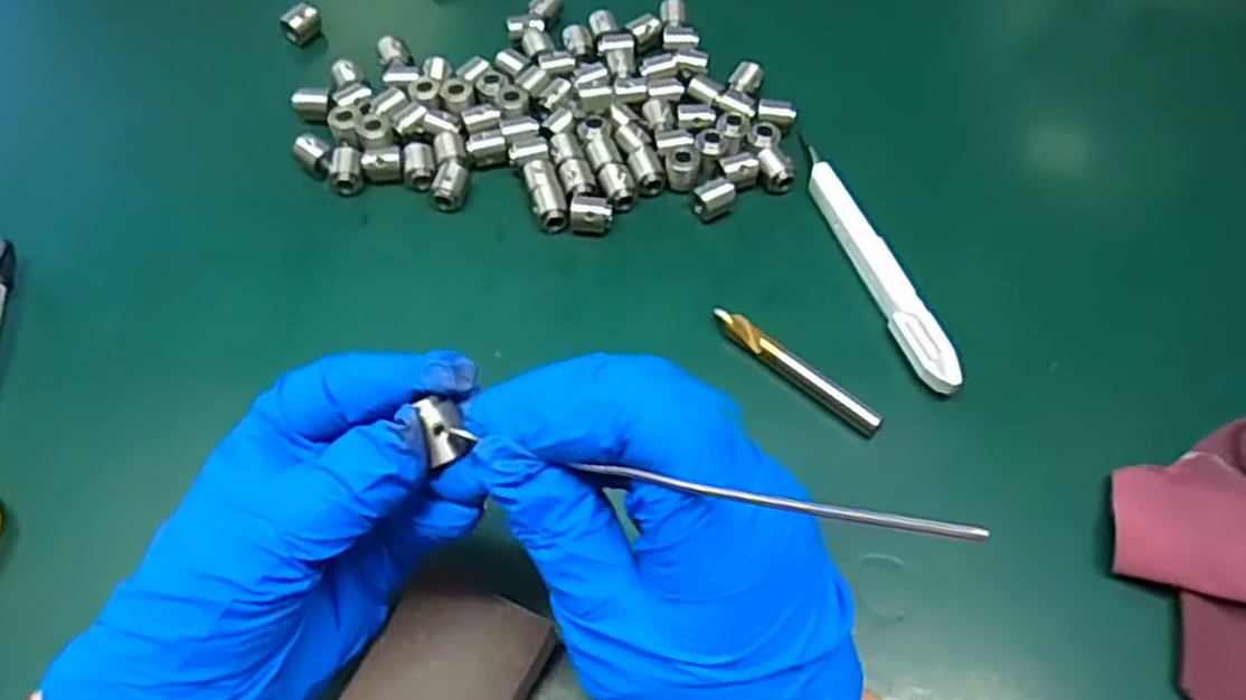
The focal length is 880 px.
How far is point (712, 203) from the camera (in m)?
0.404
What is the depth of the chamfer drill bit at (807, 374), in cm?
36.4
